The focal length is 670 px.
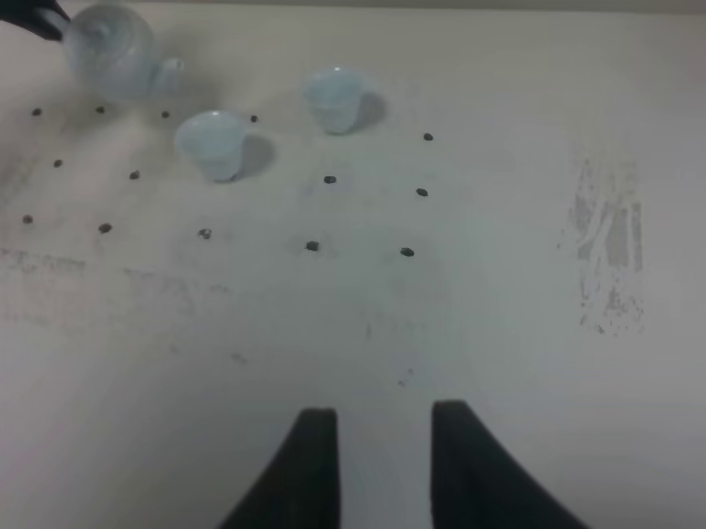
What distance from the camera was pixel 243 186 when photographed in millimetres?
558

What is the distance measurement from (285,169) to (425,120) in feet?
0.43

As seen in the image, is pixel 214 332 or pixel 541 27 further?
pixel 541 27

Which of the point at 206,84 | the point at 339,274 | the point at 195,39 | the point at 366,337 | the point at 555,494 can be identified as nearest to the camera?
the point at 555,494

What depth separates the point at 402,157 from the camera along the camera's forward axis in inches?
22.28

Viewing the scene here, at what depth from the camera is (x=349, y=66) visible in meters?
0.66

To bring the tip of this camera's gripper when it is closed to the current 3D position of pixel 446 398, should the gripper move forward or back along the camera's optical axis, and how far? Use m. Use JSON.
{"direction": "forward", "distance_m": 0.294}

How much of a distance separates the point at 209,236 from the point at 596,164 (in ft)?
1.02

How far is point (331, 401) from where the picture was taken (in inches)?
16.51

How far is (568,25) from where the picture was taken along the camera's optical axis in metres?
0.67

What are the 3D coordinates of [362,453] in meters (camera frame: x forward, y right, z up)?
(0.396, 0.004, -0.111)

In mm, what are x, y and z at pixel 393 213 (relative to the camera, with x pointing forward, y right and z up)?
(523, 29, 41)

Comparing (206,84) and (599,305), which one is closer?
(599,305)

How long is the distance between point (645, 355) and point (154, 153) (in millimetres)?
427

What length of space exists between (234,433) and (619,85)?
45.0 centimetres

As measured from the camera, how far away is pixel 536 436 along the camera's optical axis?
393mm

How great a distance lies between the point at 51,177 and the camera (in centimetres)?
58.6

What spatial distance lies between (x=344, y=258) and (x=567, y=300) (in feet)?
0.52

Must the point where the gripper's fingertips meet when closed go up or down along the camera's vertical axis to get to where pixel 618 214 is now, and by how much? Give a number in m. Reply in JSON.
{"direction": "up", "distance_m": 0.068}

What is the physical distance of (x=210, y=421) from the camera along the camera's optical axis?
0.42 metres

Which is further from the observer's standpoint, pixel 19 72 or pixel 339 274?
pixel 19 72

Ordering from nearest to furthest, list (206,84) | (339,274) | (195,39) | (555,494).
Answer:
1. (555,494)
2. (339,274)
3. (206,84)
4. (195,39)

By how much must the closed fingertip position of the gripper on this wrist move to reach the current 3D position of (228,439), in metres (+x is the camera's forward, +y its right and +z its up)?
(0.289, -0.079, -0.076)

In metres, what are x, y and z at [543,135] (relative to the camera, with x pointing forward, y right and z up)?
(0.569, 0.158, 0.110)

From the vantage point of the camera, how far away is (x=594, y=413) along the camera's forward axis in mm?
399

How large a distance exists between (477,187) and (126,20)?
30.8 cm

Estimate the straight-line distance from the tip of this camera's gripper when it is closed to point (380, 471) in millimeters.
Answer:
282
